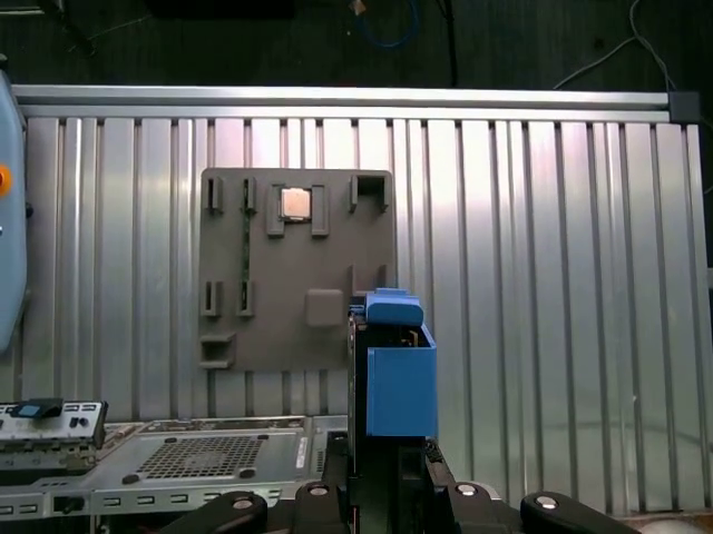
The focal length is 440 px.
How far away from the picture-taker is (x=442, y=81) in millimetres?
1351

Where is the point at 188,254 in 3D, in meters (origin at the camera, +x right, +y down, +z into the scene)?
(-0.180, -0.019, 0.471)

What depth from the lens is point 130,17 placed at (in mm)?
1294

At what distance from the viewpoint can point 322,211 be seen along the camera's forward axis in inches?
18.59

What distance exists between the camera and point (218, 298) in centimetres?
45.2

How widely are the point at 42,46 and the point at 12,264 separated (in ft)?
3.994

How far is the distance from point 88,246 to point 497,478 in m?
0.509

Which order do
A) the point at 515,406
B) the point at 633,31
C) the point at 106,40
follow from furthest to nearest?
the point at 633,31 > the point at 106,40 > the point at 515,406

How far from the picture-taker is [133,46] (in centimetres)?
129.0

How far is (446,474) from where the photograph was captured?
0.123m

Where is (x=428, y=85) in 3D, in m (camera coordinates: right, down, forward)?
(0.220, -0.574, 1.346)

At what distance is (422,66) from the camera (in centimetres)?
134.8

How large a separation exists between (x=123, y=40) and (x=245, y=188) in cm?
117.8

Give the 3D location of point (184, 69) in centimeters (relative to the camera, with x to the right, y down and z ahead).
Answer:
(-51.0, -60.1, 129.5)

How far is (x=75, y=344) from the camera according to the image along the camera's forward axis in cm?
45.7

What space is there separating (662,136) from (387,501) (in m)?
0.580

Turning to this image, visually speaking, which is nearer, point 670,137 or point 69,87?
point 69,87

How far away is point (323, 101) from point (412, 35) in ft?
3.400

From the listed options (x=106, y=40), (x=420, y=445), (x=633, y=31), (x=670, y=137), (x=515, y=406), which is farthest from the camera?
(x=633, y=31)

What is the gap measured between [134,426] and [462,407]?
34.0 centimetres

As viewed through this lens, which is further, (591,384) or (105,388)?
(591,384)

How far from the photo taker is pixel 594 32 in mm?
1408

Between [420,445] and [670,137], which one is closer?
[420,445]
